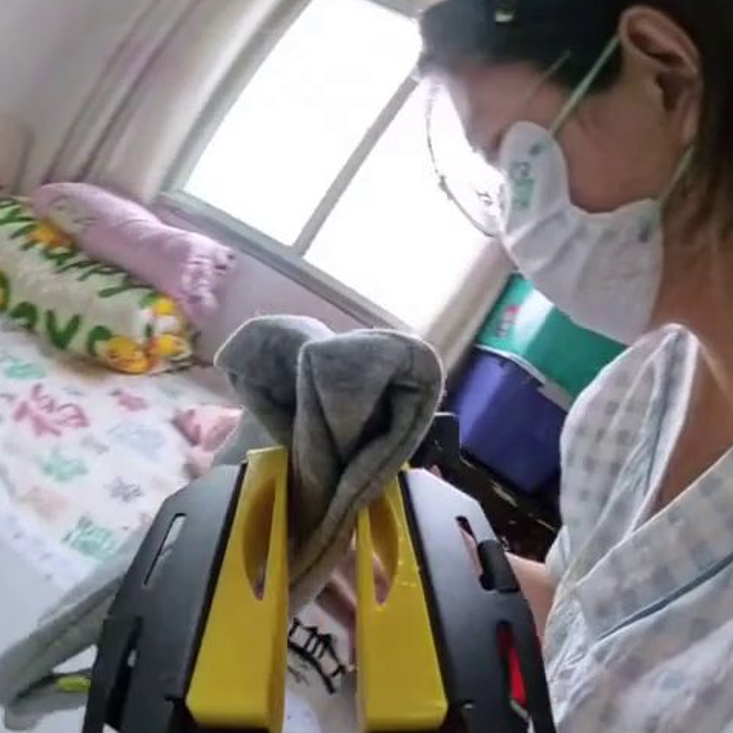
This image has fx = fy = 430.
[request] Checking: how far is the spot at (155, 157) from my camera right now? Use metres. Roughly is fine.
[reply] 1.80 metres.
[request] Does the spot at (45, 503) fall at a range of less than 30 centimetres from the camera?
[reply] No.
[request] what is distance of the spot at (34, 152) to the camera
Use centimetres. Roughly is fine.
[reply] 175 centimetres.
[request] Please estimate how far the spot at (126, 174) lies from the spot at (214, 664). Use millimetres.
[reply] 2252 millimetres.
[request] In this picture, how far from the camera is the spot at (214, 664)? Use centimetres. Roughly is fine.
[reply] 6 centimetres.
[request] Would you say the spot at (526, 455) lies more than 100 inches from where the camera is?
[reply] No.
